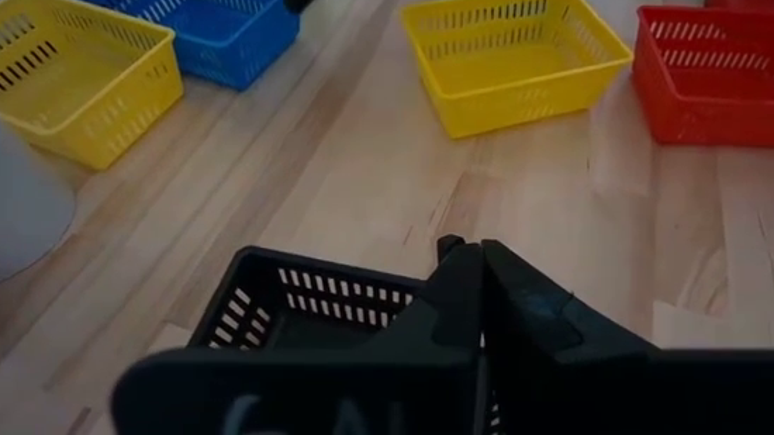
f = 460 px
Q1. How far is it, along the gripper's heading, from the fingertips to the yellow basket at (x=85, y=76)?
A1. About 29.5 cm

Q2. I'd like to know the vertical offset, gripper frame, from my fingers' line to the yellow basket at (x=85, y=76).
A2. Up by 1.2 cm

Q3. Should you shift left or right to be lined up with the yellow basket at (x=85, y=76)?
A3. Left

